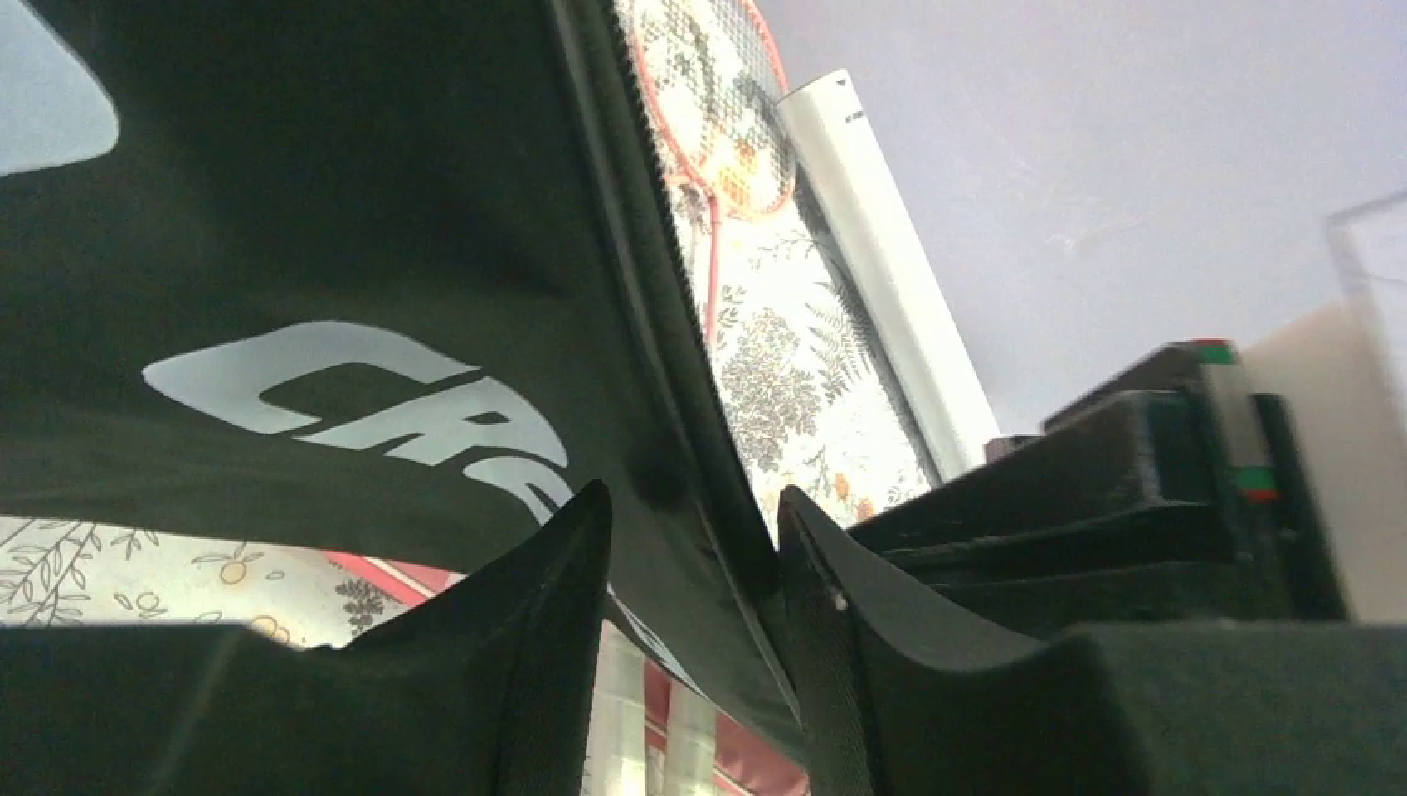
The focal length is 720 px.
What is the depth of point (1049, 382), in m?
0.74
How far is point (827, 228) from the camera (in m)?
0.65
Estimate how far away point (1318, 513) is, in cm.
11.7
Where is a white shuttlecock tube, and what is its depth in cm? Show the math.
Pixel: (823, 115)
Opposite edges: (858, 290), (926, 260)
Size in pixels = √((926 − 858)² + (290 − 260)²) = 74 px
Actual size ≈ 6.2 cm
Distance = focal length × actual size ÷ size in pixels = 720 × 6.2 ÷ 74 = 60.3 cm
